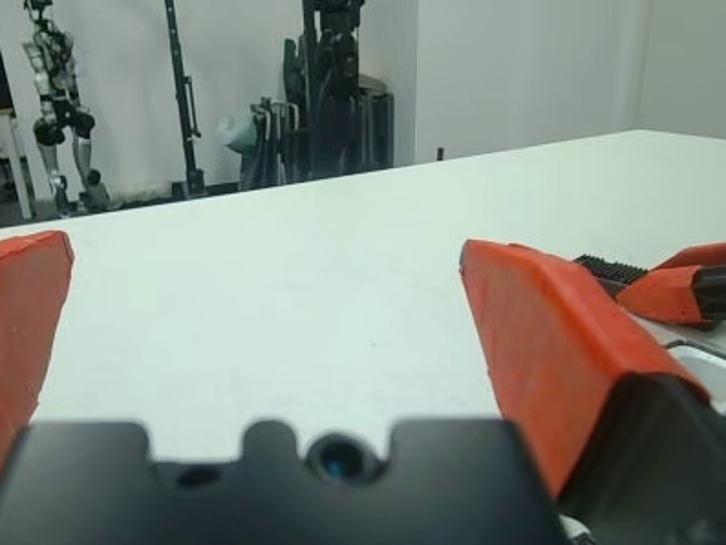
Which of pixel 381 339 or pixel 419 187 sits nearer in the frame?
pixel 381 339

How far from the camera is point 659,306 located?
1.125ft

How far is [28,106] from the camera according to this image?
7.800 ft

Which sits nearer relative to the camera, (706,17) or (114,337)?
(114,337)

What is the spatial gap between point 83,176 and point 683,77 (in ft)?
8.199

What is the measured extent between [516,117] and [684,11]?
2.296 feet

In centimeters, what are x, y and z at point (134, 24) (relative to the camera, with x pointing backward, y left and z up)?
(-249.9, 106.7, 116.7)

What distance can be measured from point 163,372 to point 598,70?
9.226 feet

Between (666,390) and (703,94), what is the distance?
8.980 feet

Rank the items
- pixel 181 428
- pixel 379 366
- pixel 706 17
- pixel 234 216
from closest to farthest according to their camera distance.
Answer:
pixel 181 428, pixel 379 366, pixel 234 216, pixel 706 17

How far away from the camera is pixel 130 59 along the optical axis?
8.333 ft

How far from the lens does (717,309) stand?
0.320 m

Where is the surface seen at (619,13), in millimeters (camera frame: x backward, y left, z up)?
(-2615, -1076, 1102)

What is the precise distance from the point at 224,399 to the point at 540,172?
0.613 meters

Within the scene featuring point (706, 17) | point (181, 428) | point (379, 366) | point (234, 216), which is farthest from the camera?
point (706, 17)

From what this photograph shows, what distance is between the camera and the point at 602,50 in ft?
8.702

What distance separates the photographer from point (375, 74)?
263.7 centimetres

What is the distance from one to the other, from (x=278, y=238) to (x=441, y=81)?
7.068 feet

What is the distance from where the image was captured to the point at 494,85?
2550 millimetres

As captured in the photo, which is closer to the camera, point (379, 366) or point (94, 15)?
point (379, 366)

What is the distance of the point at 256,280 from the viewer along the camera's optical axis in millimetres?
407

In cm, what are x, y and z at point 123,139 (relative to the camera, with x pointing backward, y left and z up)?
(-263.9, 119.4, 67.0)

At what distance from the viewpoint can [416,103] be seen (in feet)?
8.074
